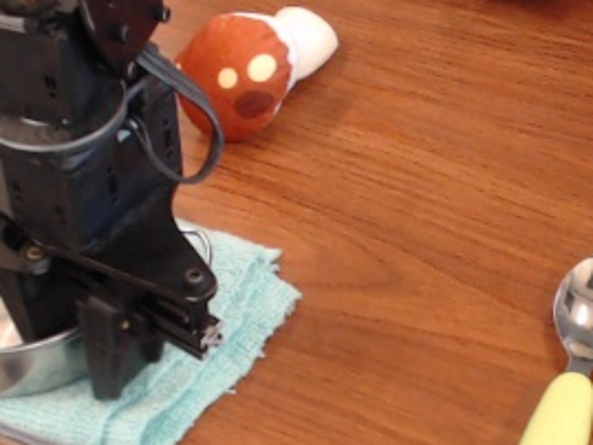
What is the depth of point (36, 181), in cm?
37.1
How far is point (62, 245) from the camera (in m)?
0.386
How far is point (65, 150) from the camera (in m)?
0.351
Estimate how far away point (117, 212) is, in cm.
39.0
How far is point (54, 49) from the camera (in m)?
0.333
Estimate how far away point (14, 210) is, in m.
0.390
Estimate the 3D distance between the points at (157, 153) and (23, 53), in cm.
6.5
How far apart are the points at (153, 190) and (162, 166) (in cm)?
0.8
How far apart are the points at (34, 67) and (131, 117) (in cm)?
4.0
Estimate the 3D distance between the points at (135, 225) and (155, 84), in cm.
4.3
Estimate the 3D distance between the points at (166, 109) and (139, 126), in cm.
1.1
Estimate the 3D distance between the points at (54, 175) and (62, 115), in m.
0.021
